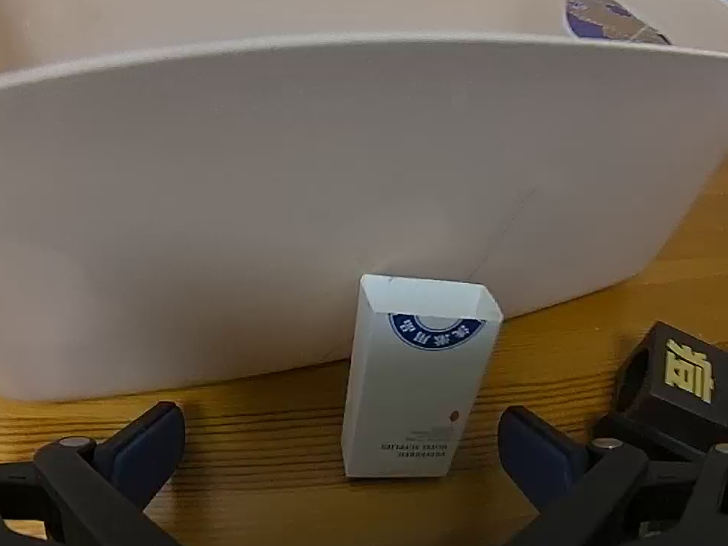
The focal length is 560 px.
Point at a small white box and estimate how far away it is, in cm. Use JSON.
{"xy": [424, 337], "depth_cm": 12.9}
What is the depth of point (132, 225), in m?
0.104
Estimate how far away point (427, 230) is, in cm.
13.3
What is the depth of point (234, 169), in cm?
9.9
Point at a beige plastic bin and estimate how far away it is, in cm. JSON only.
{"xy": [223, 99], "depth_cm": 8.6}
